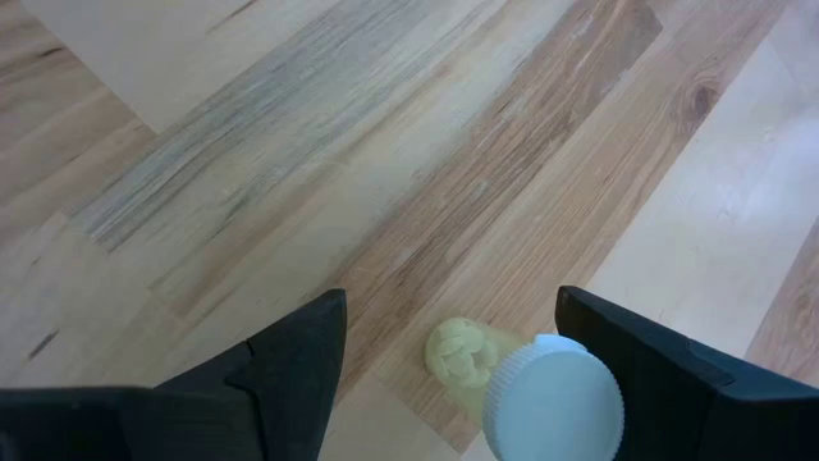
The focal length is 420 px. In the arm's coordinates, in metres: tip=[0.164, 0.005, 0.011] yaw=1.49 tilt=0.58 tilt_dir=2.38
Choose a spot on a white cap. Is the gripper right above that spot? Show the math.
White cap: at (553, 404)
Going straight down, the gripper lands at: (417, 301)
Offset right in the image ≈ -0.002 m
Offset up in the image ≈ -0.013 m
Image right, in the arm's axes = (cos(yaw), sin(yaw)) = (cos(1.49), sin(1.49)) = (0.081, 0.997)
Image up, in the arm's axes = (-sin(yaw), cos(yaw)) = (-0.997, 0.081)
Move = offset right × image right + offset up × image up = -0.002 × (0.081, 0.997) + (-0.013) × (-0.997, 0.081) = (0.013, -0.003) m
Target = tip + move = (0.164, 0.005) + (0.013, -0.003) = (0.177, 0.002) m
Distance to move = √(0.013² + (-0.003)²) = 0.013 m
Lined up (within 0.02 m)? 0.013 < 0.02, so yes
